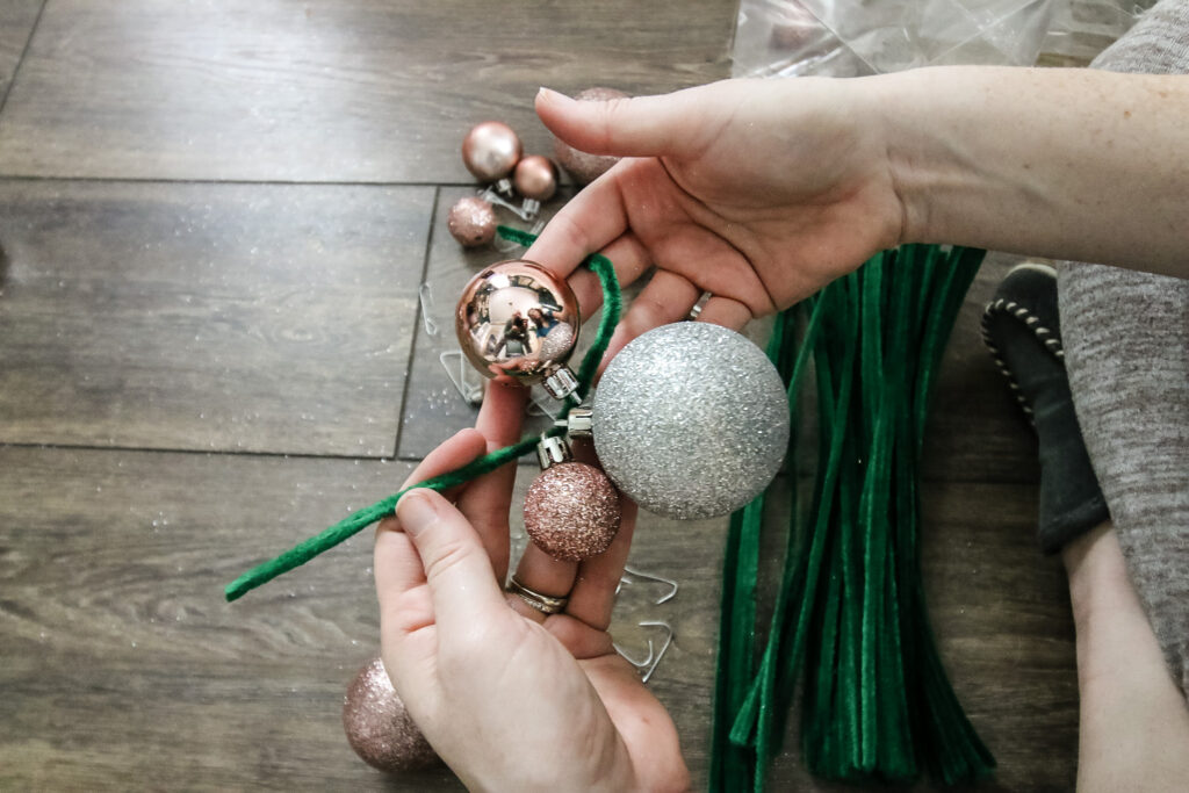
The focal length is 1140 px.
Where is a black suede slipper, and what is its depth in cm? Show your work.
Pixel: (1044, 399)
Edge pixels: (1013, 268), (1078, 535)
Span in the image = sqrt((1078 - 1013)**2 + (535 - 268)**2) = 275 px
Real span ~ 10.9 cm
Depth = focal length * real span / span in the image = 1140 * 10.9 / 275 = 45.2 cm
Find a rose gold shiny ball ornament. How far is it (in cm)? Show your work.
Pixel: (520, 326)
Edge pixels: (480, 274), (571, 391)
Span in the image = sqrt((571 - 480)**2 + (391 - 274)**2) = 148 px
Real span ~ 4.8 cm
Depth = focal length * real span / span in the image = 1140 * 4.8 / 148 = 37.0 cm
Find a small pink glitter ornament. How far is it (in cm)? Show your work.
Pixel: (570, 505)
Edge pixels: (549, 438), (586, 557)
Span in the image = sqrt((586 - 549)**2 + (557 - 438)**2) = 125 px
Real span ~ 4.0 cm
Depth = focal length * real span / span in the image = 1140 * 4.0 / 125 = 36.5 cm
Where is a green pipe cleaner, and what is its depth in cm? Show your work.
Pixel: (462, 473)
Edge pixels: (228, 597), (620, 301)
Span in the image = sqrt((620 - 228)**2 + (597 - 301)**2) = 491 px
Real span ~ 16.2 cm
Depth = focal length * real span / span in the image = 1140 * 16.2 / 491 = 37.6 cm
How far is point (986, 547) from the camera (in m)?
0.456
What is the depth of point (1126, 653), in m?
0.391
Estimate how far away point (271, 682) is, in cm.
45.2
